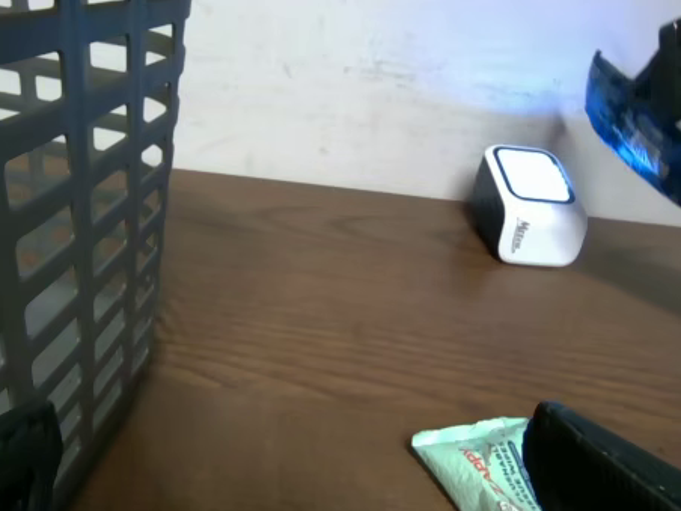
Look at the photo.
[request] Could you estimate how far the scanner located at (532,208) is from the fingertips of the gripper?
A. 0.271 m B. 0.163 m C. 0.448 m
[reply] C
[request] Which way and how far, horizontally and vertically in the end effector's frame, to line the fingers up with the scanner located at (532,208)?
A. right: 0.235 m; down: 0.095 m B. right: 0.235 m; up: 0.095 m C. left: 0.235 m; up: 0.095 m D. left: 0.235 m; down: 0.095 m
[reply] A
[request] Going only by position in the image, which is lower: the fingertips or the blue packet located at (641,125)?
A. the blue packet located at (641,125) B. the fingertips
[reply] B
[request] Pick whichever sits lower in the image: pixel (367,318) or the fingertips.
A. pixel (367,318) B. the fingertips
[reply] B
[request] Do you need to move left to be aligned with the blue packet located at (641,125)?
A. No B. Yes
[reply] A
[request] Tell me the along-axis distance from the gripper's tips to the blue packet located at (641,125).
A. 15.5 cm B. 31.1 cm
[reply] B
